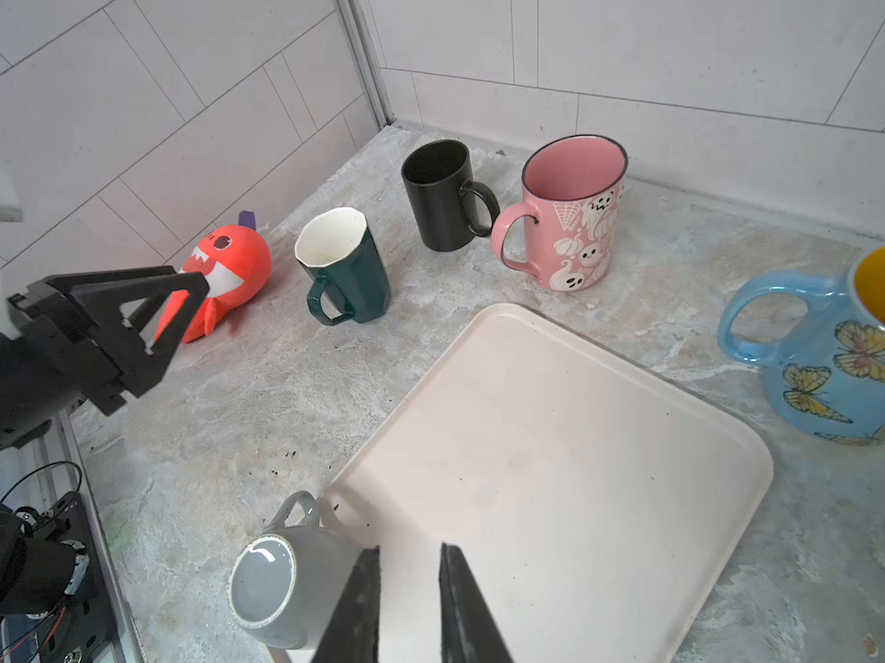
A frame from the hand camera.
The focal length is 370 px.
Side to side, the width of the dark green mug located at (x=359, y=300) is about 0.078 m.
Of the two, the blue butterfly mug located at (x=849, y=376) and the dark green mug located at (x=359, y=300), the one nearest the camera is the blue butterfly mug.
Seen from the camera, the teal handle located at (x=322, y=282) lies at a depth of 0.394 m.
The real-world distance between the blue butterfly mug located at (x=849, y=376) and the teal handle located at (x=322, y=282) is approximately 0.413 m.
